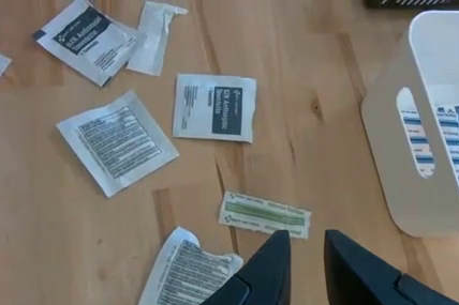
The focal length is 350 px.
**Is the packet at (122,147)'s width under 0.13 meters?
a) Yes
b) No**
a) Yes

**Estimate the camera's range to the packet at (122,147).
a) 0.151 meters
b) 0.329 meters
c) 0.223 meters**
c) 0.223 meters

